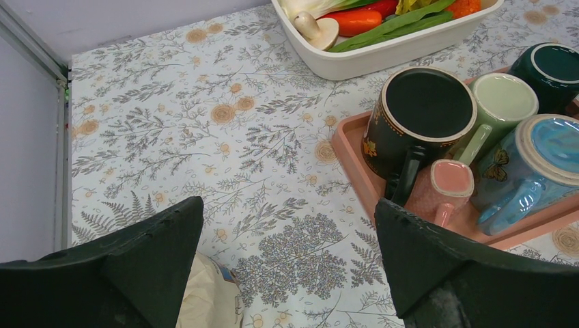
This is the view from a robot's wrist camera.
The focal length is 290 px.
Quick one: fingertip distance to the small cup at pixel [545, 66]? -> The gap is 0.412 m.
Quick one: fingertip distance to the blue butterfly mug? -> The gap is 0.270 m.
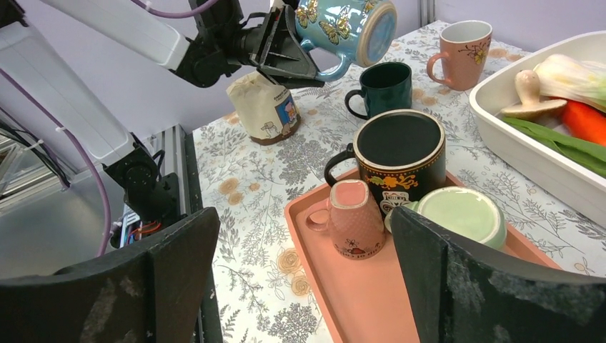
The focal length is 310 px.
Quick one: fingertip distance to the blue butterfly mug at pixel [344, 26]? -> The gap is 0.314 m.
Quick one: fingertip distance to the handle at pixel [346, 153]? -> The gap is 0.249 m.
